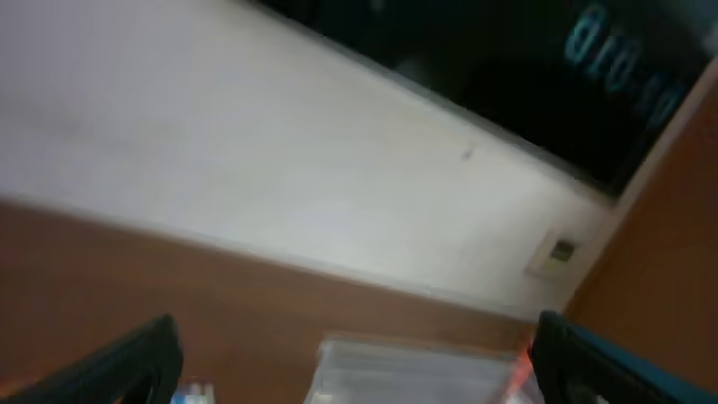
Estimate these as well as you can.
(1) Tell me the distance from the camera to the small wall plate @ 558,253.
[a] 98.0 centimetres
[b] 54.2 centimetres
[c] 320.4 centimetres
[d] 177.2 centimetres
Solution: [a]
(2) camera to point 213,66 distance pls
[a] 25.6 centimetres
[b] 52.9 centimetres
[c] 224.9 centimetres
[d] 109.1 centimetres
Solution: [b]
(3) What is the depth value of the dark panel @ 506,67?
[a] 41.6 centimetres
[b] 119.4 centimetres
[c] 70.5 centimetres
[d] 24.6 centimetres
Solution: [c]
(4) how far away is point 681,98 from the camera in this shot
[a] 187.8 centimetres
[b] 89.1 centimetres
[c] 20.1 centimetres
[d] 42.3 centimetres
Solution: [b]
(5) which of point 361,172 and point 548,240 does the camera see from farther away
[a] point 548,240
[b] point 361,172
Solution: [a]
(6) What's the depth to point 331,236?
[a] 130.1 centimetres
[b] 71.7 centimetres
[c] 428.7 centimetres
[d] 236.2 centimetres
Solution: [b]
